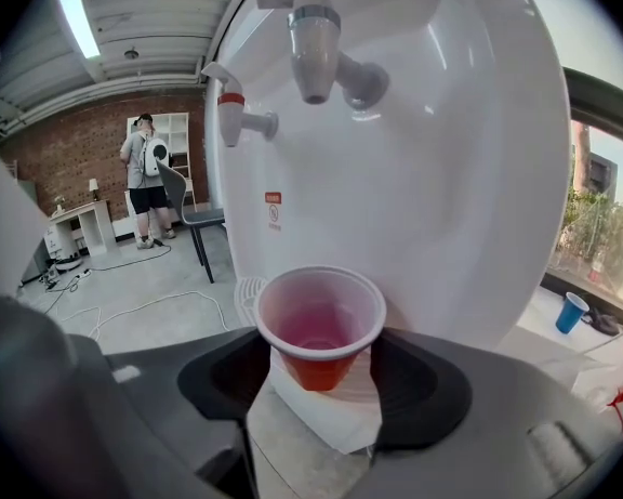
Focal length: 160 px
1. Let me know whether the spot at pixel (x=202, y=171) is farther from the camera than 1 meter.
Yes.
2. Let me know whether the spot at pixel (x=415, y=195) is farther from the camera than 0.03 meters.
Yes.
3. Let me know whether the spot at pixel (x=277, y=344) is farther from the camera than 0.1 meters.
No.
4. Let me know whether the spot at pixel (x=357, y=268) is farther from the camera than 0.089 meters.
Yes.
